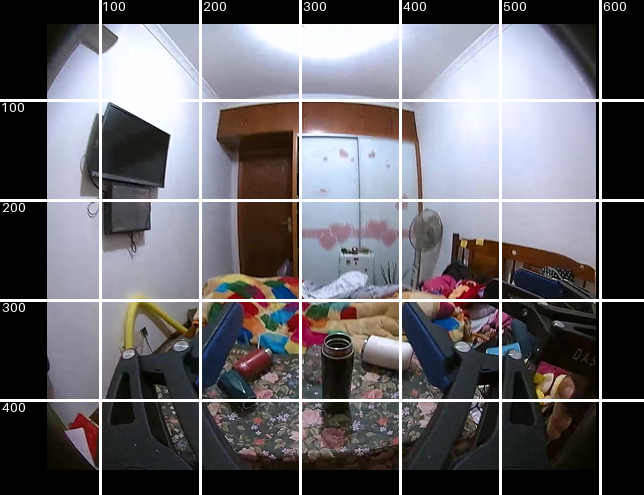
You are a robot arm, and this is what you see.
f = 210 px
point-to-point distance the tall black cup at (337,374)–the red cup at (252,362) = 0.27 m
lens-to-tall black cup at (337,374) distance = 0.34 m
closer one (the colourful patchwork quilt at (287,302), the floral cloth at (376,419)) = the floral cloth
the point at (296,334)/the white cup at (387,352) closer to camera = the white cup at (387,352)
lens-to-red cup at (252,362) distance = 0.49 m
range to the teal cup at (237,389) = 0.37 m
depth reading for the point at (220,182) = 2.52 m
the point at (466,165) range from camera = 1.44 m
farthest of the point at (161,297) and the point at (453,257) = the point at (453,257)
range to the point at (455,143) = 1.54 m
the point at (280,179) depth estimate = 2.94 m
